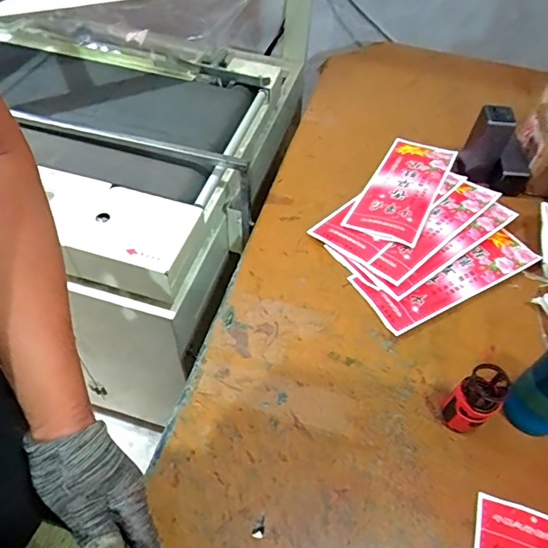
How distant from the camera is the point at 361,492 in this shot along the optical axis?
529mm

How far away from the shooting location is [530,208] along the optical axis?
0.791 metres

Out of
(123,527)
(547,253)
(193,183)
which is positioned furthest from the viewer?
(193,183)

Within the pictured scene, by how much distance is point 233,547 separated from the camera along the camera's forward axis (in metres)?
0.494

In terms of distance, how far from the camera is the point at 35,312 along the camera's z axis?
0.375 meters

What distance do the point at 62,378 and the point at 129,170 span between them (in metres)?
0.581

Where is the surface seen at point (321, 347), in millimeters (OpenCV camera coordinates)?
(66, 102, 643)

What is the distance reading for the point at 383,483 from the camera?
535mm

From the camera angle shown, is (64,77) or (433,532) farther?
(64,77)

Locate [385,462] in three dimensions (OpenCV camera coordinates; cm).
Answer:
(13.2, 22.2, 54.9)

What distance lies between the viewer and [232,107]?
101.3 centimetres

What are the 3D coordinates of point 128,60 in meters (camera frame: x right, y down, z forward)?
(-0.347, -0.510, 1.113)

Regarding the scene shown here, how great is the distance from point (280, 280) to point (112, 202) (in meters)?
0.302

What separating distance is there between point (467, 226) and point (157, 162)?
55.5 centimetres

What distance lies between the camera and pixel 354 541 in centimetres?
49.6

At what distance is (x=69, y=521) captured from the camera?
36.1cm

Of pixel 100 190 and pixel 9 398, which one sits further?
pixel 100 190

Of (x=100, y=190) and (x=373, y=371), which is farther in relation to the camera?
(x=100, y=190)

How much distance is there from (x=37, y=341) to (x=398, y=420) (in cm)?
42.3

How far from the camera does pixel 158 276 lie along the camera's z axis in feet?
2.213

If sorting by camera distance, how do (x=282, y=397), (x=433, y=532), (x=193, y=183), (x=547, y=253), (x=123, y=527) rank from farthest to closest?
(x=193, y=183)
(x=547, y=253)
(x=282, y=397)
(x=433, y=532)
(x=123, y=527)

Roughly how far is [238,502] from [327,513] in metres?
0.100

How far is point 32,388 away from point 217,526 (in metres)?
0.258
